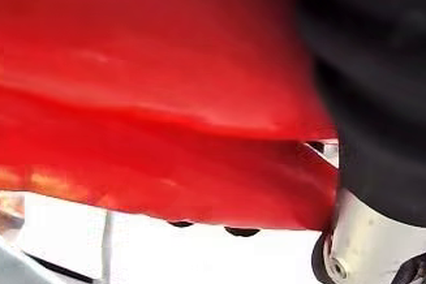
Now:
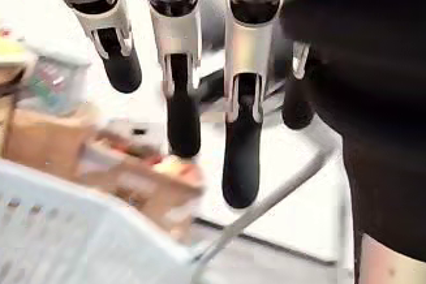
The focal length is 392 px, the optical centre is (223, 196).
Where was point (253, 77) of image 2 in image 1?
moved
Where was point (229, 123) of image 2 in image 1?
moved
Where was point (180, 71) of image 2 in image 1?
moved
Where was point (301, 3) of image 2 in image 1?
on the gripper
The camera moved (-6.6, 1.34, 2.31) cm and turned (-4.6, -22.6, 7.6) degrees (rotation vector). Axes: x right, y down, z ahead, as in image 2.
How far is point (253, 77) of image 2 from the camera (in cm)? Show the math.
Same point in image 1: it moved, so can't triangulate
Estimated depth ~ 15.6 cm
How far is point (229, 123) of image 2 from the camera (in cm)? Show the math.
Same point in image 1: it moved, so can't triangulate
Estimated depth ~ 16.6 cm
